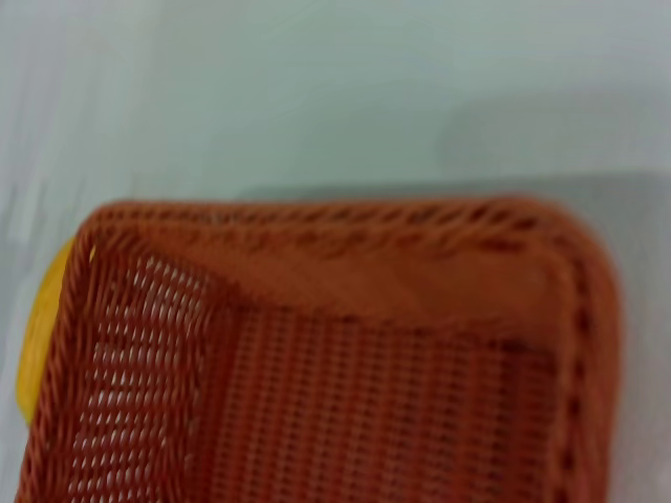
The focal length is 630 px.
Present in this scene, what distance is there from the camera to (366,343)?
30.4 cm

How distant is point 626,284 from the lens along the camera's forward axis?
9.64 inches

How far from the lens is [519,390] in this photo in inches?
10.23

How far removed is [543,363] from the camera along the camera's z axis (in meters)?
0.26

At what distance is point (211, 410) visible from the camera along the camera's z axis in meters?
0.35

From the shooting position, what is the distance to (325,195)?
34.1cm

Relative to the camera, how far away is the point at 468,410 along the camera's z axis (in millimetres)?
270

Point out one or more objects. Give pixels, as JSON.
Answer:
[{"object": "basket", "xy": [345, 387]}, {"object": "banana", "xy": [44, 324]}]

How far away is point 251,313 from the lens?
1.148ft

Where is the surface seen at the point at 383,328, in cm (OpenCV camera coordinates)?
(1.9, 3.6, 30.1)

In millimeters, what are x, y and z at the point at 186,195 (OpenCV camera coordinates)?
(-101, -37, 410)
